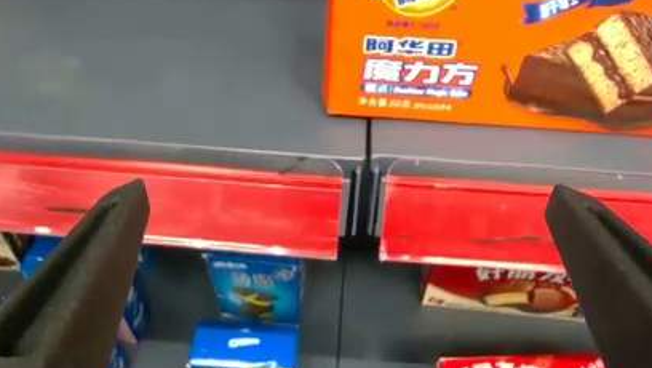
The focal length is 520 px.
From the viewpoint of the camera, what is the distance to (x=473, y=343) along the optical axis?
0.60 meters

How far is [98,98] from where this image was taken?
0.856 ft

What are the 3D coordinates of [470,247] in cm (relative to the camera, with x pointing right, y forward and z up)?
(6.5, 23.6, -2.9)

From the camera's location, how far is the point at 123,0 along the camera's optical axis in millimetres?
322

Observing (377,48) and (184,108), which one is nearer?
(377,48)

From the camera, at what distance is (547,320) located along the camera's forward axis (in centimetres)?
62.0

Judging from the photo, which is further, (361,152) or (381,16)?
(361,152)

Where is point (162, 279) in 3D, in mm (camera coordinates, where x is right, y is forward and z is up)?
(-204, 638, -118)

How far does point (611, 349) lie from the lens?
0.318 ft

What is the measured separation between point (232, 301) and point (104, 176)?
0.37m

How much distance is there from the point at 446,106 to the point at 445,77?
16mm

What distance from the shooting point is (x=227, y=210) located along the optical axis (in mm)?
237

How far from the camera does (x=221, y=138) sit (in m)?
0.24

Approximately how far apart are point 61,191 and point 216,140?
0.08m

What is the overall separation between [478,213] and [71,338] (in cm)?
18.4

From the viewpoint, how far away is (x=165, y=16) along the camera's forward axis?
0.31 meters

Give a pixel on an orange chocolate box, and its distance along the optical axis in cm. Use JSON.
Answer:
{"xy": [526, 24], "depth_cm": 21.0}

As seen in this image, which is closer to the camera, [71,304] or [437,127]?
[71,304]
